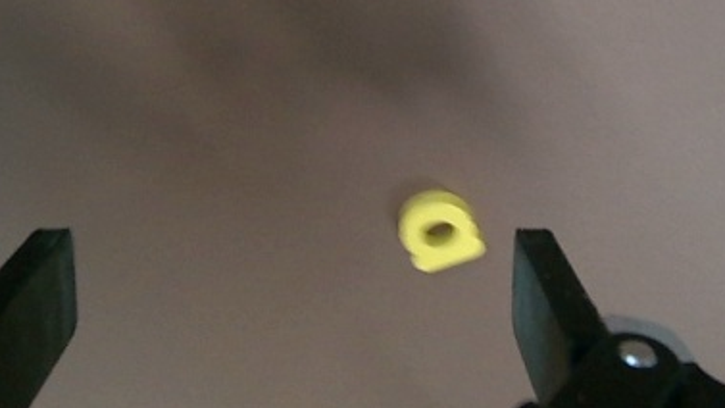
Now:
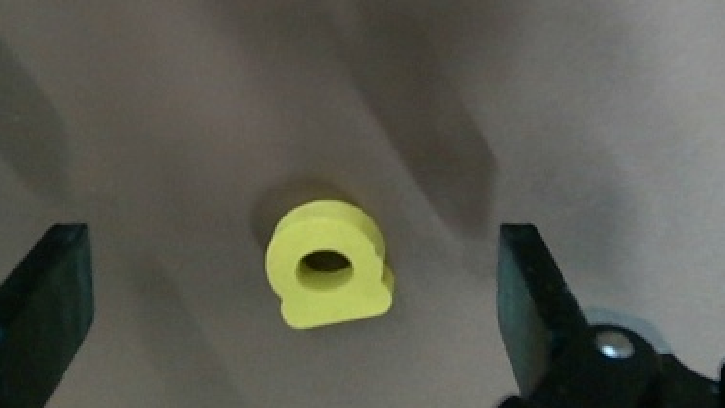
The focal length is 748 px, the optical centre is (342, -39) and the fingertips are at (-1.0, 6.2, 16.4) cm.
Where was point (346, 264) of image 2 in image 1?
[453, 229]
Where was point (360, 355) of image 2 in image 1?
[467, 283]
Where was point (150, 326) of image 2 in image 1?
[326, 279]
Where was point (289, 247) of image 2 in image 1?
[413, 222]
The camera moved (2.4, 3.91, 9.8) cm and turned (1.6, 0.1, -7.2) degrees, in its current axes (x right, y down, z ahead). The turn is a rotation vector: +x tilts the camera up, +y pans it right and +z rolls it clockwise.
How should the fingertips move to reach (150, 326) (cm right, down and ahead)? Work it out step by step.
In image 1: (326, 279)
Lens distortion: small
Corrected for the turn = (326, 279) rotated by (-1.6, -0.1, 7.2) degrees = (283, 299)
Disparity in x = 283 - 150 = 133 px
Pixels from centre = 283 - 342 = -59 px
Depth = (focal length * move right - pixels from centre * move ahead) / disparity = (748 * 2.4 - (-59) * 9.8) / 133 = (1795.2 - (-578.2)) / 133 = 2373.4 / 133 = 17.8 cm
Right of the camera = (x - centre x) * depth / focal length = (150 - 342) * 17.8 / 748 = -4.6 cm
Down from the camera = (y - centre y) * depth / focal length = (326 - (-39)) * 17.8 / 748 = 8.7 cm
Offset = (right, down, depth) - fingertips = (-4.6, 8.7, 17.8) - (-1.0, 6.2, 16.4) = (-3.6, 2.5, 1.4) cm
Between the fingers? no
